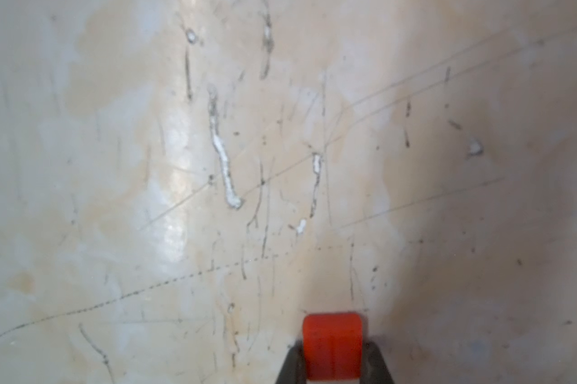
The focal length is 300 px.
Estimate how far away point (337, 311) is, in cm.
9.2
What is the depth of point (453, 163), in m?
0.08
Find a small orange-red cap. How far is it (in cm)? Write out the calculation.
Pixel: (333, 341)
Opposite edges: (332, 313), (335, 380)
Apparent size = √((335 − 332)² + (380 − 313)²) = 67 px
True size ≈ 2.0 cm
Depth = focal length × true size / apparent size = 300 × 2.0 / 67 = 9.0 cm
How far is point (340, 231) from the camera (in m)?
0.08
